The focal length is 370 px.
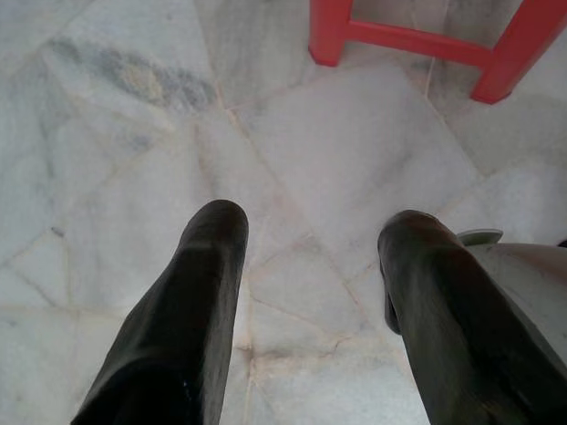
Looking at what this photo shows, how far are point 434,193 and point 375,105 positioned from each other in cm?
18.1

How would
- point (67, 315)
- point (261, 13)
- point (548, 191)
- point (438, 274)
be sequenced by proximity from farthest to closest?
point (67, 315) → point (261, 13) → point (548, 191) → point (438, 274)

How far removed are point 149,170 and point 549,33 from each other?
0.642 m

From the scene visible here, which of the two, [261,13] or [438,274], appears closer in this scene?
[438,274]

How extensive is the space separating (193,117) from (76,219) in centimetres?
31.5

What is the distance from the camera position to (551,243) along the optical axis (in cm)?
58.8

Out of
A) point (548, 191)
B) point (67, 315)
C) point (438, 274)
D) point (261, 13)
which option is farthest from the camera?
point (67, 315)

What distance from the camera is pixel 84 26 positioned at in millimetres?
735

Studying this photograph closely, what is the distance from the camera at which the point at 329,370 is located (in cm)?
64.6

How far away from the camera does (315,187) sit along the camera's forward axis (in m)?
0.649

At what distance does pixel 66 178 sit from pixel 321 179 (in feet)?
1.675

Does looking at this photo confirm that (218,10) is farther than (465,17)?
Yes

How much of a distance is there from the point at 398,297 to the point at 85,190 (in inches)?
30.40

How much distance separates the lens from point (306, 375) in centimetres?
65.4

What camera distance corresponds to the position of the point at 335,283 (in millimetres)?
643

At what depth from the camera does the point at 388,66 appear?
24.70 inches

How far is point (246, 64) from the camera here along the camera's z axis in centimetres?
67.0

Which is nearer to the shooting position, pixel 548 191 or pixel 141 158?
pixel 548 191

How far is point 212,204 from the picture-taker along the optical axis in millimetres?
102

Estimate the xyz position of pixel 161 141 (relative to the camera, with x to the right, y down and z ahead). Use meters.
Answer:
(-0.231, -0.133, 0.701)

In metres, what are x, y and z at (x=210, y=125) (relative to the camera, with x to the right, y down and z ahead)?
(-0.136, -0.160, 0.682)

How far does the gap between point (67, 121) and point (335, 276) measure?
608 mm

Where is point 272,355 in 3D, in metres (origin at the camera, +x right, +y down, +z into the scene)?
(-0.021, 0.257, 0.664)
